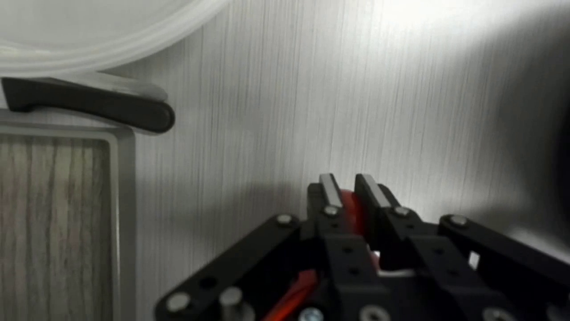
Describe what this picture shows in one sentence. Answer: A black gripper with some red between its jaws is over a grey, finely streaked surface, with a whitish rounded item, a black handle and a grey-rimmed item with a wood-grain inside on the left.
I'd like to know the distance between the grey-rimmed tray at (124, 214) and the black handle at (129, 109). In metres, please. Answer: 0.065 meters
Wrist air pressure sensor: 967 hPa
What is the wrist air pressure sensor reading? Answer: 967 hPa
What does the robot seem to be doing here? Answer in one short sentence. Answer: The gripper is held over a table with a few items on it, but the exact task isn't clear.
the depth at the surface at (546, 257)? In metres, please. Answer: 0.104 meters
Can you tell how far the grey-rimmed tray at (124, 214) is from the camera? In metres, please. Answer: 0.199 meters
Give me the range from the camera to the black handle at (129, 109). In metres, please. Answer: 0.203 meters
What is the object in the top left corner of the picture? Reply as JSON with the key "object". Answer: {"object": "white round dish or lid"}
